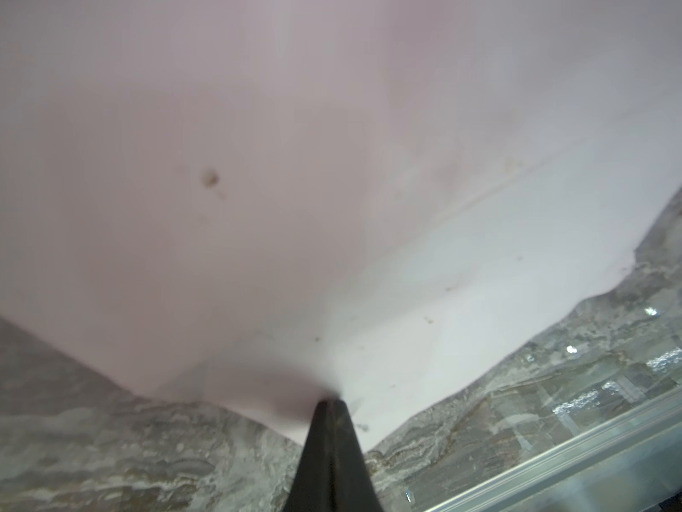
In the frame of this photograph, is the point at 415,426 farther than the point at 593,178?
Yes

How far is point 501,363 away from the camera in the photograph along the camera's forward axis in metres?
0.114

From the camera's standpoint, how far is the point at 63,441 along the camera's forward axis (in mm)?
73

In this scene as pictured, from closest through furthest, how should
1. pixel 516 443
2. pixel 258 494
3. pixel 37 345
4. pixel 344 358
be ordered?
pixel 37 345, pixel 344 358, pixel 258 494, pixel 516 443

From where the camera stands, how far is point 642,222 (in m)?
0.088

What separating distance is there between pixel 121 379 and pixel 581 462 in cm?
30.6

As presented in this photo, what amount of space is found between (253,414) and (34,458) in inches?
2.20

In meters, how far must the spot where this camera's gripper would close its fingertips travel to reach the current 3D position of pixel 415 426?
0.046

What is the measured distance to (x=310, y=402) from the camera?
9.1 cm

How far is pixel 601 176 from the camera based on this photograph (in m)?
0.068

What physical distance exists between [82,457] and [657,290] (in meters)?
0.203

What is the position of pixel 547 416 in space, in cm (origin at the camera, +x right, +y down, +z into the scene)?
(11.0, 8.0, 15.8)

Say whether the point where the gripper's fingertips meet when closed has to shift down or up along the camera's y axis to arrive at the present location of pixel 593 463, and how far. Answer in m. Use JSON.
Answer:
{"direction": "down", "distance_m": 0.101}

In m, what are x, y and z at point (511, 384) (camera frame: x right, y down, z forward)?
(0.073, 0.051, 0.126)

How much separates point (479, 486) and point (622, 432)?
0.372 feet

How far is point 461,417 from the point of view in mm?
130

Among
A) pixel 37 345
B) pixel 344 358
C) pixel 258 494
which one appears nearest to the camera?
pixel 37 345

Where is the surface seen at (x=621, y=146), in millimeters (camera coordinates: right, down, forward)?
(62, -23, 65)

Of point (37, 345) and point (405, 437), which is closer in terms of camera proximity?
point (37, 345)

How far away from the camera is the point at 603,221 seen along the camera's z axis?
8.0 centimetres

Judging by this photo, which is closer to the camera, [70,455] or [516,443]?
[70,455]

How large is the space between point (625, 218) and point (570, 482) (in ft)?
0.884

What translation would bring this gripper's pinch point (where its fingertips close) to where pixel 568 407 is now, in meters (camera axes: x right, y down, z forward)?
(0.125, 0.027, 0.063)

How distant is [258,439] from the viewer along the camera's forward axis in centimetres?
9.6

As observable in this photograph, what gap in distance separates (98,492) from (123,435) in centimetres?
3.0

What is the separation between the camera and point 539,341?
113 mm

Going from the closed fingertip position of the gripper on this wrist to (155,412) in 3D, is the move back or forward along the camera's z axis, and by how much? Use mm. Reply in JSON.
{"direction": "back", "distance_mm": 20}
